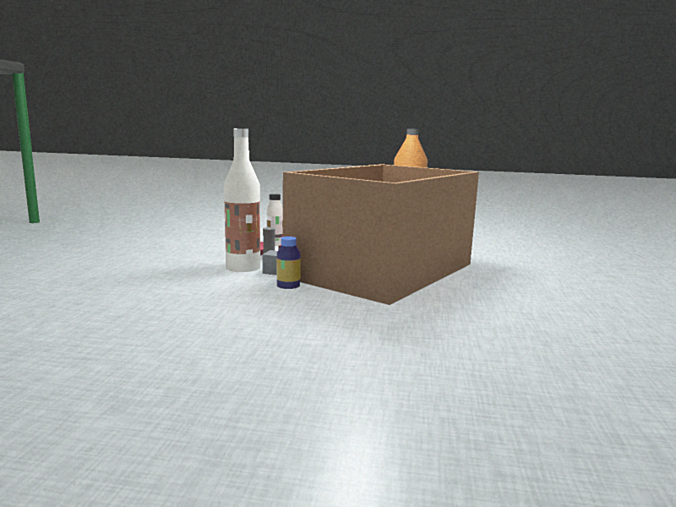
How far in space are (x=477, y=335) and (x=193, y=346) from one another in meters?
0.434

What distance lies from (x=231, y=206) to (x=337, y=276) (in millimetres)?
278

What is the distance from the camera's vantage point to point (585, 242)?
1531 mm

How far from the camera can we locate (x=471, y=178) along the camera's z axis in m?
1.156

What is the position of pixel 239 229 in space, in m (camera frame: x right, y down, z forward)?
(-0.208, -0.051, 1.092)

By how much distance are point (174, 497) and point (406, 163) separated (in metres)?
1.053

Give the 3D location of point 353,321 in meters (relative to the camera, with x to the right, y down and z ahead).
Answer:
(0.026, 0.112, 0.854)

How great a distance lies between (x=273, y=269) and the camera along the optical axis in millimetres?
1100

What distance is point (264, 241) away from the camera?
121.3 centimetres

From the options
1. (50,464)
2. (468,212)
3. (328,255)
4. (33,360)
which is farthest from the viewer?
(468,212)

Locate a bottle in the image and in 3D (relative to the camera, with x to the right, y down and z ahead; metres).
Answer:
[288, 264], at (-0.096, 0.020, 0.999)

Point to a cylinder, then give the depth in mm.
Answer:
[269, 239], 1208 mm

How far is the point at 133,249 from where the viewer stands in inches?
50.41

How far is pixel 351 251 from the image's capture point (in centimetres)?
96.5

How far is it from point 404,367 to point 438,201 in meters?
0.437

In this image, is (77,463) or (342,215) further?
(342,215)

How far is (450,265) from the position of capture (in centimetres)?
114.0

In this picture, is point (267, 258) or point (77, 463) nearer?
point (77, 463)

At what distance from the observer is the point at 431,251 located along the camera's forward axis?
1045 millimetres
